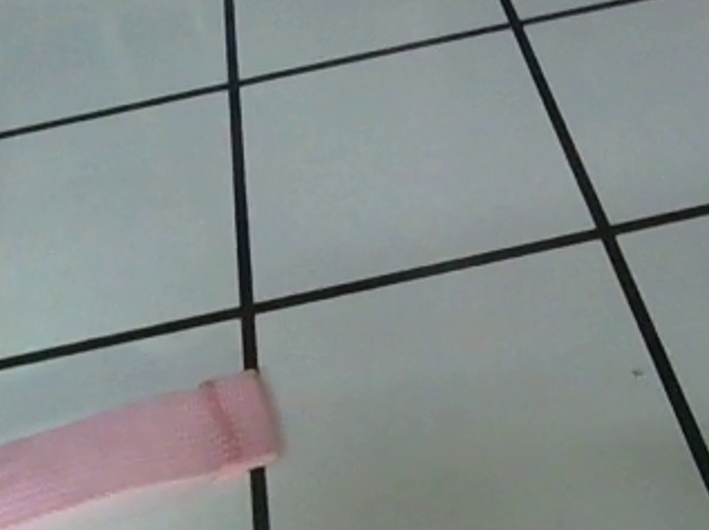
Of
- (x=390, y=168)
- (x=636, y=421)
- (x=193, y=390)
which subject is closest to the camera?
(x=636, y=421)

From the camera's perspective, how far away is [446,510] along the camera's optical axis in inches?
7.70

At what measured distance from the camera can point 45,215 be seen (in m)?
0.282

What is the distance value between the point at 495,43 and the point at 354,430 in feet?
0.495

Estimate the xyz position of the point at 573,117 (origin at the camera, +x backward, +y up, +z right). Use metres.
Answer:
(-0.269, 0.046, 0.068)

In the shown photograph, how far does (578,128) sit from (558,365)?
3.37 inches

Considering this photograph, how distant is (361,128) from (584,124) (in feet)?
0.230

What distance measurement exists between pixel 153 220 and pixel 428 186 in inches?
3.30

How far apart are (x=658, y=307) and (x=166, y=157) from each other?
161 millimetres

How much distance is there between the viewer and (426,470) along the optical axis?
7.98 inches

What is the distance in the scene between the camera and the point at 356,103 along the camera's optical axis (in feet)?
0.954

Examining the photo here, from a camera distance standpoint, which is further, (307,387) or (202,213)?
(202,213)

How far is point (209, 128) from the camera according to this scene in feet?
0.968

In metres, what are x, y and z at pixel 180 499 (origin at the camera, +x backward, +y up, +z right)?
(-0.210, -0.055, -0.040)

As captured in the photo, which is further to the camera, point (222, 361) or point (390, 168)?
point (390, 168)

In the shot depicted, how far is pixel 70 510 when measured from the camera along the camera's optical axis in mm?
213

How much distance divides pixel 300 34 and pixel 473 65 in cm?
6.7

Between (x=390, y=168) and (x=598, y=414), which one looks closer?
(x=598, y=414)

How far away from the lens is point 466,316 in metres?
0.228

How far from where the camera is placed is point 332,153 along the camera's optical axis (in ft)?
0.910

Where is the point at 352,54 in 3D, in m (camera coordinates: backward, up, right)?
(-0.308, 0.073, 0.000)

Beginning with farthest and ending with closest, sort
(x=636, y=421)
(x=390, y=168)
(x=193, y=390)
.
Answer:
(x=390, y=168) → (x=193, y=390) → (x=636, y=421)

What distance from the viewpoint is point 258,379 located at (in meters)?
0.226
